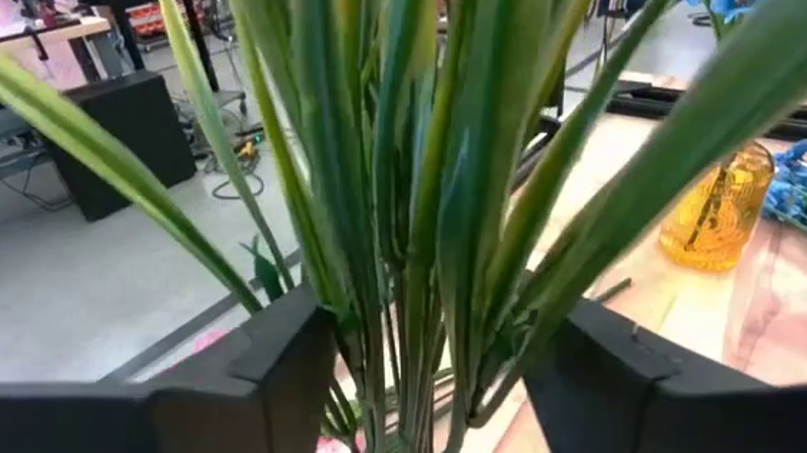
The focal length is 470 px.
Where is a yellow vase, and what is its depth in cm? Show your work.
Position in the image: (707, 229)
Opposite edges: (681, 263), (770, 157)
Span in the image = sqrt((770 - 681)**2 + (263 - 157)**2) = 138 px
Actual span ~ 10.4 cm
Distance from the camera = focal length * actual span / span in the image = 470 * 10.4 / 138 = 35.4 cm
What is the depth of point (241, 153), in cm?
269.8
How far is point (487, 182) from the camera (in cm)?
7.7
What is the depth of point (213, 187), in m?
2.411
